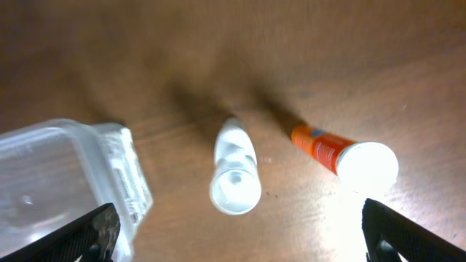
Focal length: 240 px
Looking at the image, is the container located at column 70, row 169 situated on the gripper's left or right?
left
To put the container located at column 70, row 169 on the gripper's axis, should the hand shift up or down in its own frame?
down
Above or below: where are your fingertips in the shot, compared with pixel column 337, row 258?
above
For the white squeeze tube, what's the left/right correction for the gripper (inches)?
0.1 to the right
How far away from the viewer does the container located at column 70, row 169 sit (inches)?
11.2
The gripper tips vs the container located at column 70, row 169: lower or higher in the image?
lower
